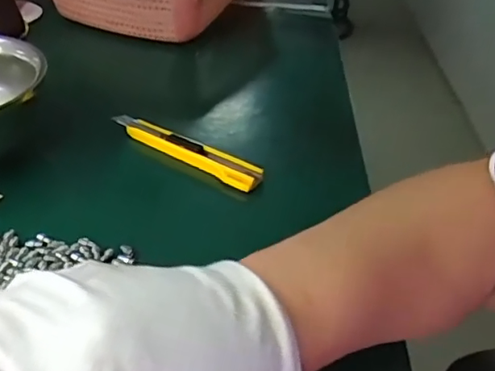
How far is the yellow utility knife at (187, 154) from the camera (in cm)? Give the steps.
Opposite edges: (112, 119), (261, 182)
True size across the view ~ 12.0 cm
Size in pixels = sqrt((261 - 112)**2 + (182 - 119)**2) = 162 px
Focal length ~ 550 px
Depth = focal length * true size / size in pixels = 550 * 12.0 / 162 = 40.7 cm
